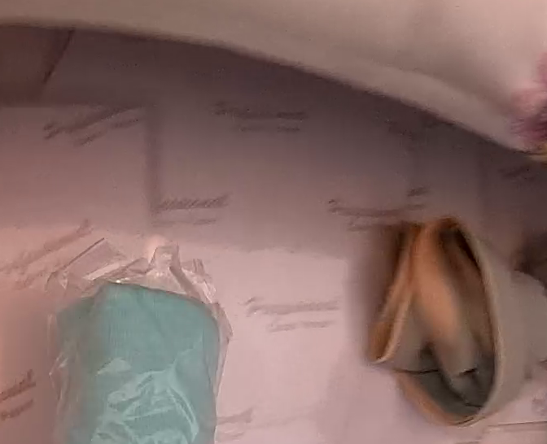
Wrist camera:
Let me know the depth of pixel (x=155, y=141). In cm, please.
15.1 cm
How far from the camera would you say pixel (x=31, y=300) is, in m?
0.125 m
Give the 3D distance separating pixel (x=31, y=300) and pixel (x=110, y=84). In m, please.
0.074 m
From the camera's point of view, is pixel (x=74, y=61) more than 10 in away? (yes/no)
no
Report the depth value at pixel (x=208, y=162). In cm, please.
15.6 cm
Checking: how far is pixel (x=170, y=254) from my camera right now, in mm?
143 mm
